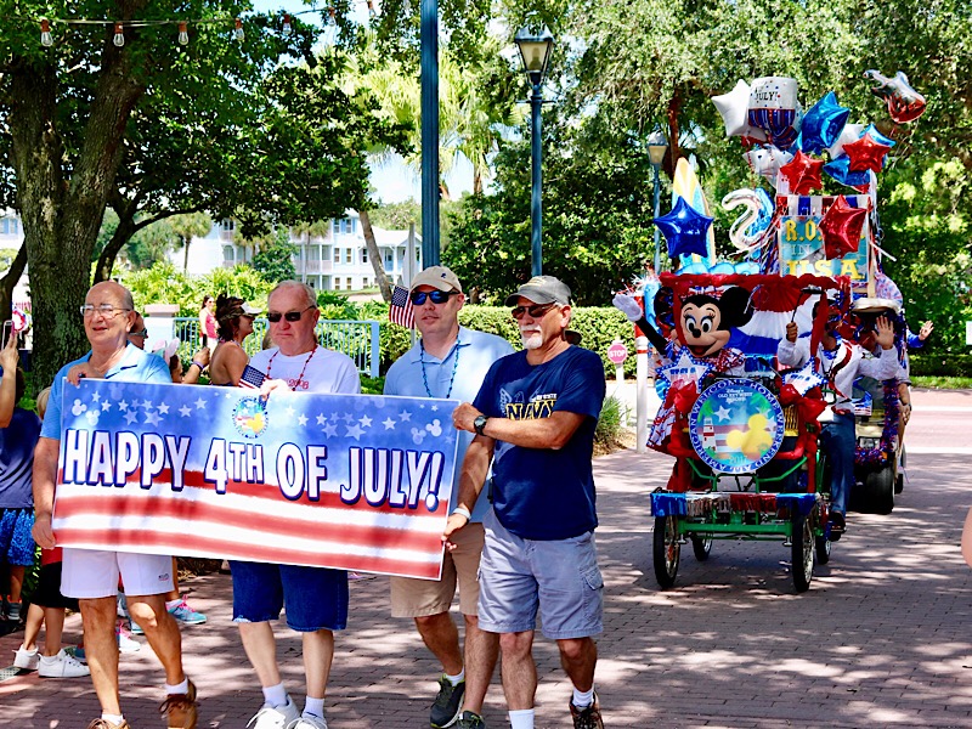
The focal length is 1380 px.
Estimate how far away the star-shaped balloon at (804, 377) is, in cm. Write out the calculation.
Edges: (783, 382), (815, 364)
True span ≈ 24.9 cm
Span in pixels = √((815 − 783)² + (382 − 364)²) = 37 px
Depth = focal length × true span / span in pixels = 1380 × 24.9 / 37 = 928.7 cm
